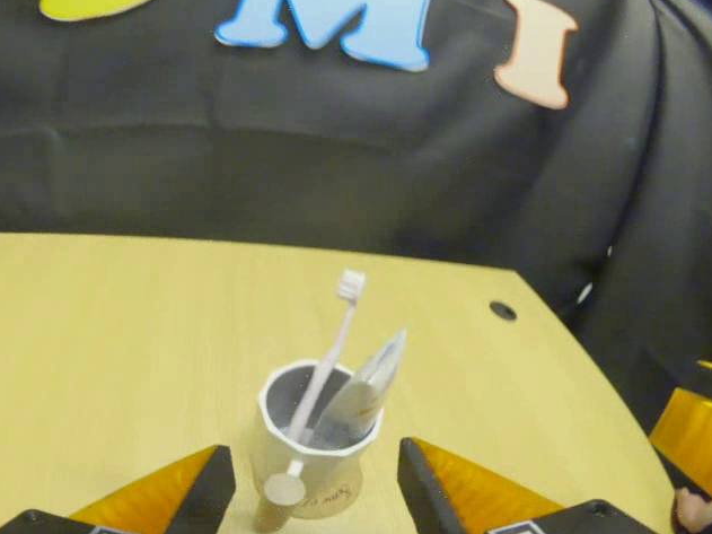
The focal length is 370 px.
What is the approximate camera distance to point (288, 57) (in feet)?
1.322

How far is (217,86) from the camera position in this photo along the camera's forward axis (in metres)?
0.396

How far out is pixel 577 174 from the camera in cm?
48.7

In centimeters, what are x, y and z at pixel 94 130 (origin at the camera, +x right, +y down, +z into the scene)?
(-34.1, -22.6, 36.2)

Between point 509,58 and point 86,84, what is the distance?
59.2cm

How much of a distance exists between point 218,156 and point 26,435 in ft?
1.495

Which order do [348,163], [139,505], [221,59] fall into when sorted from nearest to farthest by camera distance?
[139,505]
[221,59]
[348,163]

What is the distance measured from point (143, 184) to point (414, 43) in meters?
0.461

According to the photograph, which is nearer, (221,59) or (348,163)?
(221,59)

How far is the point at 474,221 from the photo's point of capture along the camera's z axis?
22.42 inches

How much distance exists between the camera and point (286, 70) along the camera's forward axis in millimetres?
415

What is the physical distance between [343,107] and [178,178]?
0.262 m

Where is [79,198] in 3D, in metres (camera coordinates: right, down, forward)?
(-0.401, -0.130, 0.412)

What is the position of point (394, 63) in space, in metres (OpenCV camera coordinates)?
(0.067, -0.341, 0.453)

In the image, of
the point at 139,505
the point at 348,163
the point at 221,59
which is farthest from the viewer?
the point at 348,163

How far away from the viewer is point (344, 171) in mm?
537

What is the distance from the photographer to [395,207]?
0.582 m

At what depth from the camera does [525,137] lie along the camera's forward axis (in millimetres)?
483

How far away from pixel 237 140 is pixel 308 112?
108 millimetres

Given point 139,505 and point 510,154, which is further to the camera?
point 510,154

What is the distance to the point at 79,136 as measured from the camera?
0.358 metres

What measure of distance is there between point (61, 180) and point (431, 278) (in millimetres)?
601

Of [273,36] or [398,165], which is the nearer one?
[273,36]
